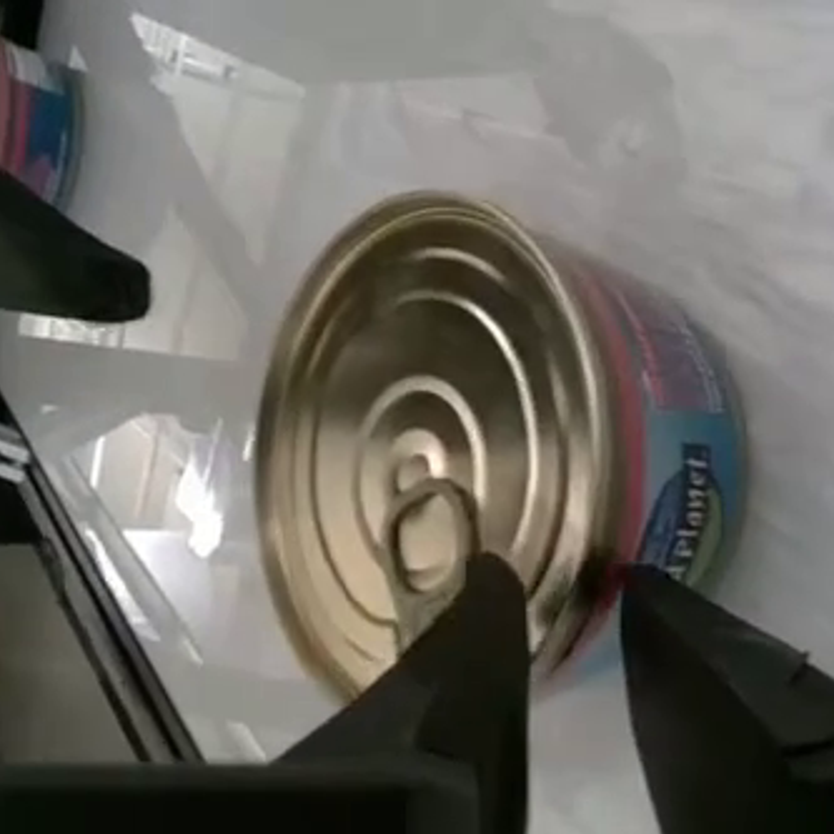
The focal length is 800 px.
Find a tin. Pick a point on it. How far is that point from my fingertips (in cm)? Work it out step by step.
Where the fingertips would meet: pixel (574, 589), depth ≈ 10.9 cm
Tin: pixel (499, 411), depth ≈ 11.7 cm
Ahead = object depth - fingertip depth = 11.7 - 10.9 = 0.8 cm
Right of the fingertips ≈ -1.0 cm
Down from the fingertips ≈ -2.5 cm
Straight-line distance = √(ahead² + right² + down²) = √(0.8² + (-1.0)² + (-2.5)²) = 2.8 cm
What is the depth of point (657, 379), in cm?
12.0
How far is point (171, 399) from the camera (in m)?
0.292
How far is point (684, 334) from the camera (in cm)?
13.4
